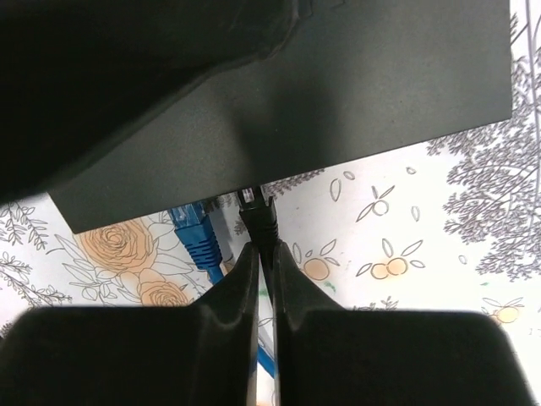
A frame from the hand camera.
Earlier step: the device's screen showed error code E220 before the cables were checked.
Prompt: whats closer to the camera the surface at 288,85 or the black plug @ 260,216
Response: surface at 288,85

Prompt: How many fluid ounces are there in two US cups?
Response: There are 16 US fluid ounces in two US cups.

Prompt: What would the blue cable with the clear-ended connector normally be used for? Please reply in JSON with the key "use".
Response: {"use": "connecting a device to a wired network"}

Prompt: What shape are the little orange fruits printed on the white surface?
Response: The little orange fruits are round.

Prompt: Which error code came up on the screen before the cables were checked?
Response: The screen showed error code E220.

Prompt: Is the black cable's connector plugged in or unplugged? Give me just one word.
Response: Plugged

